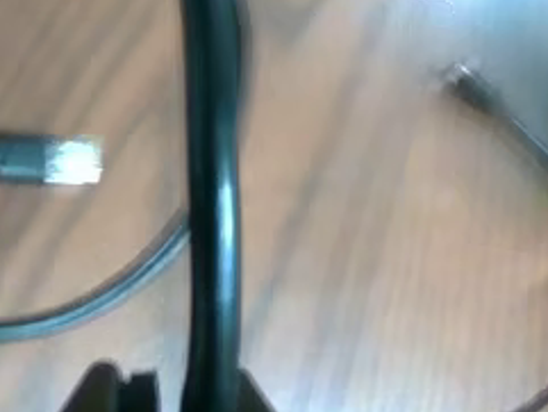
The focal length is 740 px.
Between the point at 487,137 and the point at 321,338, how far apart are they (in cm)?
12.2

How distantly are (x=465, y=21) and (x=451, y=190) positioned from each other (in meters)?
0.083

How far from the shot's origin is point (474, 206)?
301 millimetres

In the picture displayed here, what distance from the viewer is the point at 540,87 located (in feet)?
1.126

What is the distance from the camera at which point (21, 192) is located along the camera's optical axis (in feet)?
0.688

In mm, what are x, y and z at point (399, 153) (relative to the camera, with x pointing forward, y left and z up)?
(289, -46, 20)

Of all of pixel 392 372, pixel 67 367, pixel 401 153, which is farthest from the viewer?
pixel 401 153

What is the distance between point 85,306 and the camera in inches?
8.26

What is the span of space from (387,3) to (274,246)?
0.409 ft

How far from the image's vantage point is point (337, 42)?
0.952 ft

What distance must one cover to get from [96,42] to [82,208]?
58 mm

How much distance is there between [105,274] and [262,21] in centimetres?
11.6

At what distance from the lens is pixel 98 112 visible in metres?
0.230

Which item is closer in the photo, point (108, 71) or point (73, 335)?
point (73, 335)

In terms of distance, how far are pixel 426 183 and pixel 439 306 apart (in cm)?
4.7

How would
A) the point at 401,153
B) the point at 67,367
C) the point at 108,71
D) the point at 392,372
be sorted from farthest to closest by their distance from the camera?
the point at 401,153, the point at 392,372, the point at 108,71, the point at 67,367

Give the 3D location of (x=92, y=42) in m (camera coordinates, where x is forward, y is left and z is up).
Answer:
(0.235, 0.060, 0.054)

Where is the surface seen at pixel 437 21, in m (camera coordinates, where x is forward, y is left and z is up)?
(0.323, -0.069, 0.079)

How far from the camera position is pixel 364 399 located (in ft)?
0.824

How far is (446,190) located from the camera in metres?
0.297

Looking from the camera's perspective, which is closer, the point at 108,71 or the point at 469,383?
the point at 108,71

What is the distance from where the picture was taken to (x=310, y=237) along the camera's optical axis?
0.258 metres
